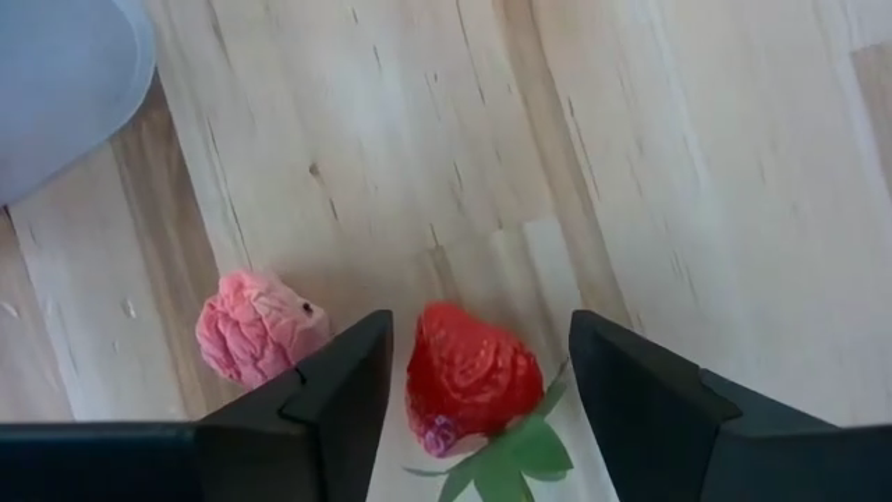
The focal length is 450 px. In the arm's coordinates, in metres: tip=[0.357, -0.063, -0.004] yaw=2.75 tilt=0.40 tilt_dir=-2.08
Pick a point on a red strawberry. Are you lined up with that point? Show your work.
Red strawberry: pixel (475, 375)
Spot straight below the gripper: (491, 334)
Gap right in the picture ≈ -0.005 m
Gap up in the picture ≈ -0.006 m
Picture right, in the arm's axes = (cos(yaw), sin(yaw)) = (cos(2.75), sin(2.75)) = (-0.924, 0.382)
Picture up, in the arm's axes = (-sin(yaw), cos(yaw)) = (-0.382, -0.924)
Move = gap right × picture right + gap up × picture up = -0.005 × (-0.924, 0.382) + (-0.006) × (-0.382, -0.924) = (0.007, 0.004) m
New position = tip + move = (0.357, -0.063) + (0.007, 0.004) = (0.364, -0.059) m
Distance to move = √(0.007² + 0.004²) = 0.008 m
Lined up (within 0.02 m)? 0.008 < 0.02, so yes
